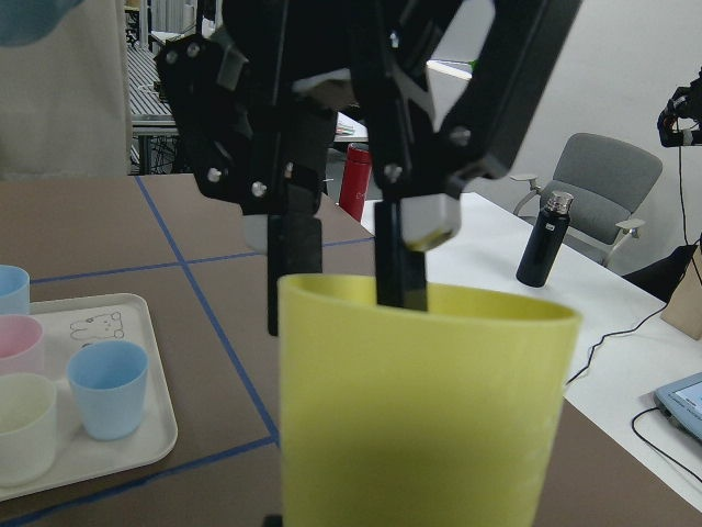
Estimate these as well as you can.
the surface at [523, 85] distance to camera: 5.2in
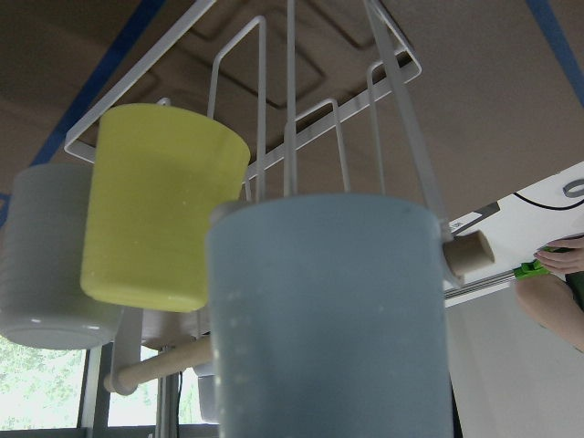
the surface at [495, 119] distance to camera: 13.8in
